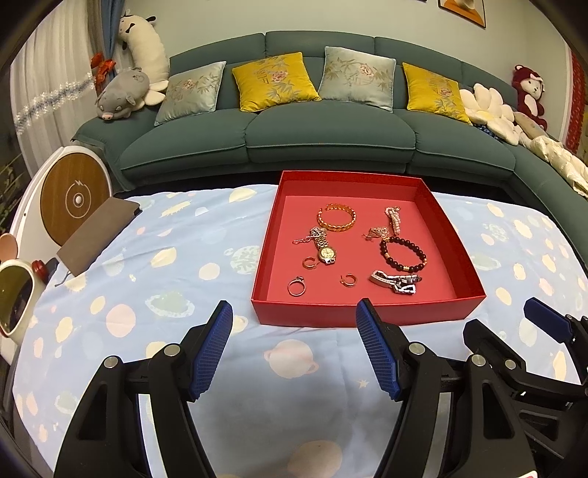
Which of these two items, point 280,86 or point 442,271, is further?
point 280,86

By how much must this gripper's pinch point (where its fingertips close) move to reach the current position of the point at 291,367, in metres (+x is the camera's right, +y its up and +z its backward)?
(-0.003, -0.076, -0.059)

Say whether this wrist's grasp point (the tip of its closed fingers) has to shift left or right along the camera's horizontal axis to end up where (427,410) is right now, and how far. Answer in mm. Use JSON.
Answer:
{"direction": "right", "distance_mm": 38}

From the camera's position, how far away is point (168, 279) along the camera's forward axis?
0.869ft

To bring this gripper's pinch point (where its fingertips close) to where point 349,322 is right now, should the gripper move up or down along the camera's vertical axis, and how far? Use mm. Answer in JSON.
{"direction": "down", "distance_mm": 36}

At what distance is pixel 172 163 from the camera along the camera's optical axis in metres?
0.842

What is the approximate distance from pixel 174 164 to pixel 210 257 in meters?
0.787

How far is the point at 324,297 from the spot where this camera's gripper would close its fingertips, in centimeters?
11.8

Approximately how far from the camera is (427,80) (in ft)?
2.885

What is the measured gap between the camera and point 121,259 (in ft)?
0.949

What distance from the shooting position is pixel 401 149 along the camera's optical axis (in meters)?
0.790

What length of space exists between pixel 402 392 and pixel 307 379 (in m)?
0.144

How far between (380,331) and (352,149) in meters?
0.846

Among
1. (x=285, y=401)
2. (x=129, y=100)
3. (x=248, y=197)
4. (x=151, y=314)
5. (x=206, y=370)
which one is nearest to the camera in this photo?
(x=206, y=370)

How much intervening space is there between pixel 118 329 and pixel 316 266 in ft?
0.874

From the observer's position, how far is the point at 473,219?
32.6cm

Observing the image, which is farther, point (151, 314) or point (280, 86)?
point (280, 86)

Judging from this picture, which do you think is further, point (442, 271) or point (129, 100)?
point (129, 100)

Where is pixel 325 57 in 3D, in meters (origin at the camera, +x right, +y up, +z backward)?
(0.179, 1.134, -1.006)

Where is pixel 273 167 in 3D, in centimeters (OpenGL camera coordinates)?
(-9.0, 33.0, -90.0)

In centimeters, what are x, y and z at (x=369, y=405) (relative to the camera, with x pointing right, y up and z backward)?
(6.5, -14.0, -15.8)

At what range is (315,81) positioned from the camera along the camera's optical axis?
102.1cm

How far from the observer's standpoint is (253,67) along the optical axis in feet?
3.120

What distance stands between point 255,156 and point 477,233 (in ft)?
2.633

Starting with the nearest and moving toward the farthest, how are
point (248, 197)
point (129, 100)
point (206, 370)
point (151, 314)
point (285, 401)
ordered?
1. point (206, 370)
2. point (285, 401)
3. point (151, 314)
4. point (248, 197)
5. point (129, 100)

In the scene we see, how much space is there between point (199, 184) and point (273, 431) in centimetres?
112.7

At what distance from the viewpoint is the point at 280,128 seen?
31.43 inches
